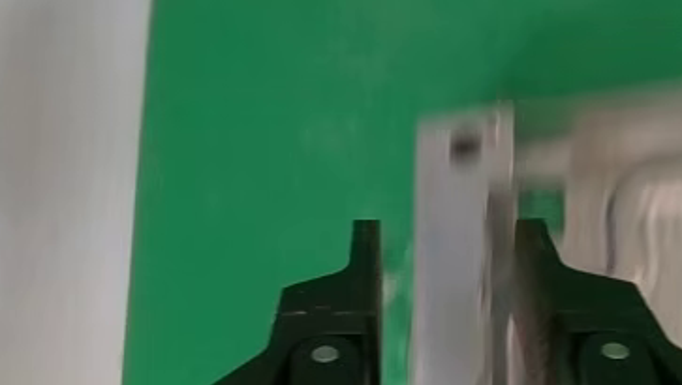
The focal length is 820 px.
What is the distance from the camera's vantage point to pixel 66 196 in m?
0.385

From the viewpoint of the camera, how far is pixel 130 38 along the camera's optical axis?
0.400 meters

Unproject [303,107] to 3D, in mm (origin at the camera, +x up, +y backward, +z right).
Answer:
(25, -243, -11)

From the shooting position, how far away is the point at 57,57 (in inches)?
16.41

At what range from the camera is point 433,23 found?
233 mm

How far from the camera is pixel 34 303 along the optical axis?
14.84 inches

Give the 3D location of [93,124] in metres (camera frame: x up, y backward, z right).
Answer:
(0.031, -0.391, -0.115)

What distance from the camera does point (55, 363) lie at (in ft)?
1.185

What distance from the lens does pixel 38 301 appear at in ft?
1.232

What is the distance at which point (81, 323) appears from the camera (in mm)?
360

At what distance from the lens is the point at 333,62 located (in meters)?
0.243

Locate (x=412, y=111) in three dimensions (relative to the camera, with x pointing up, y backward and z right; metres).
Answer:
(0.022, -0.226, 0.020)
